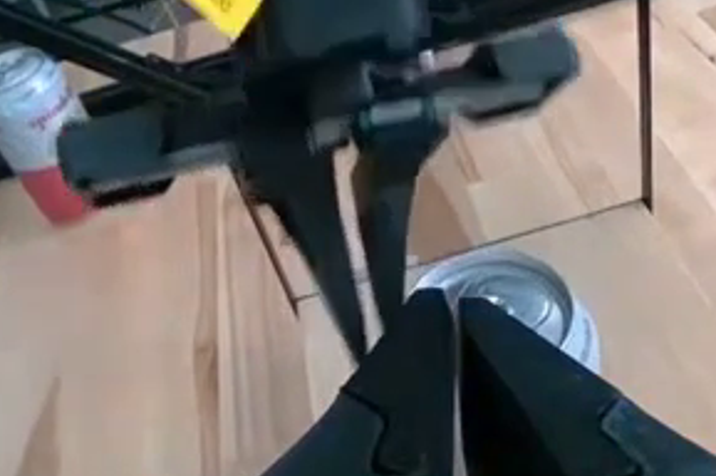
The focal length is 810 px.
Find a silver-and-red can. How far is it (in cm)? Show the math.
Location: (23, 97)
Endpoints: (3, 156), (82, 109)
Apparent size = √((82 − 3)² + (156 − 109)²) = 92 px
True size ≈ 6.3 cm
Depth = focal length × true size ÷ apparent size = 810 × 6.3 ÷ 92 = 55.5 cm
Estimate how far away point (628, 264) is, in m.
0.413
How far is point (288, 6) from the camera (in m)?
0.229
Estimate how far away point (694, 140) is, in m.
0.532
